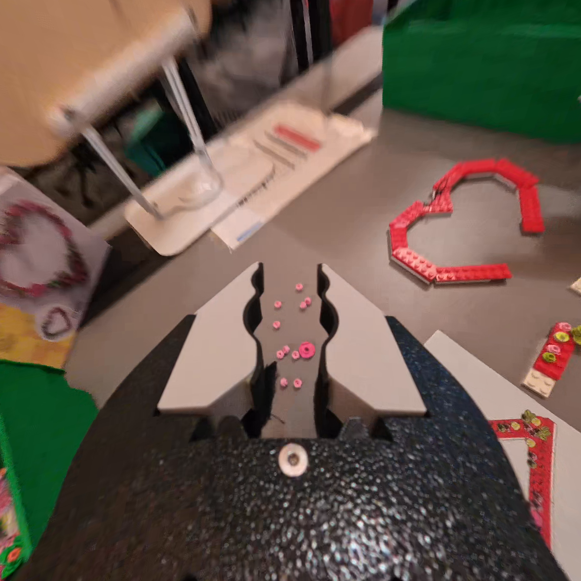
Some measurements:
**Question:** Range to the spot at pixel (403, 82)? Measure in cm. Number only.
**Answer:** 36

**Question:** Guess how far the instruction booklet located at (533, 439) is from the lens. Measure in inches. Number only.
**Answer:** 7

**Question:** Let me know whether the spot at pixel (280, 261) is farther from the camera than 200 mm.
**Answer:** Yes.

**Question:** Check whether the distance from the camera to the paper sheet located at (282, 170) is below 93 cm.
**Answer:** Yes.

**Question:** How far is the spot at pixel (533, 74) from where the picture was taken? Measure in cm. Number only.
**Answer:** 27

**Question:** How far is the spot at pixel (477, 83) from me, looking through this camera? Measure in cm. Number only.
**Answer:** 31

